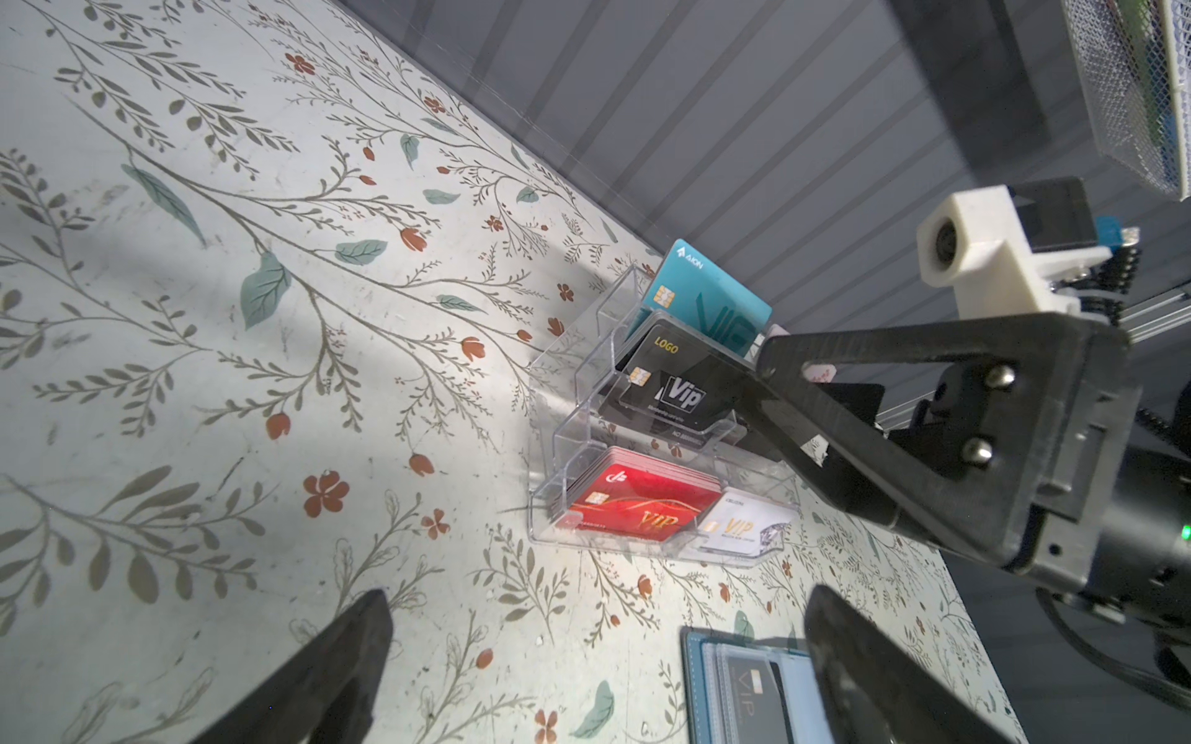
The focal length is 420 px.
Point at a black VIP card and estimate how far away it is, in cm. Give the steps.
Location: (680, 394)
Edges: (651, 434), (703, 340)
Size in the image = sqrt((703 - 651)^2 + (434 - 340)^2) = 107 px
Actual size: about 5.8 cm
Distance from the camera = focal length * actual size / size in the image = 420 * 5.8 / 107 = 22.8 cm
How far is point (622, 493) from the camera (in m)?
0.22
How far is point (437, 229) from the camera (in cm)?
27.2
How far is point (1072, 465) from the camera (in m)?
0.11
